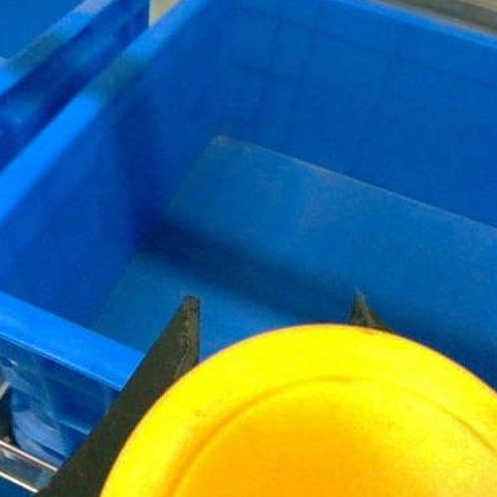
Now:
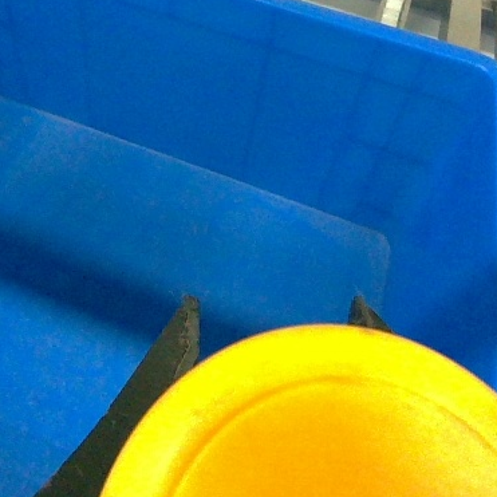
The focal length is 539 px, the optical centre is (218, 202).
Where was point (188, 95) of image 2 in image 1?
[477, 153]
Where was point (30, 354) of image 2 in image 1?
hidden
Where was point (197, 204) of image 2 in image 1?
[471, 252]
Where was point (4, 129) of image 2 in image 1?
[271, 178]
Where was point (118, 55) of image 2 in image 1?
[414, 115]
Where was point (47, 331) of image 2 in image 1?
hidden
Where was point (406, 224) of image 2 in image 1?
out of view
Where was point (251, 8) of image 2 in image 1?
out of view
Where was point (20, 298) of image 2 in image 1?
hidden
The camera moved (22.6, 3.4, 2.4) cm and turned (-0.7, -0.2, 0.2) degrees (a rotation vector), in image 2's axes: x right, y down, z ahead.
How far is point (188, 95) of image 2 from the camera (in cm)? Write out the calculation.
Match in image 1: (477, 153)
Lens distortion: small
Without the rotation = (477, 153) rotated by (0.7, 0.2, -0.2) degrees = (479, 145)
Parallax in x = 479 - 188 = 291 px
Pixels from centre = 479 - 218 = 261 px
Depth = (focal length * move right - pixels from centre * move ahead) / parallax = (539 * 22.6 - 261 * 2.4) / 291 = (12181.4 - 626.4) / 291 = 11555 / 291 = 39.7 cm
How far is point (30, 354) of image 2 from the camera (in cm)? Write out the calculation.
Match in image 1: hidden, so can't triangulate
Depth by eye: about 32.9 cm
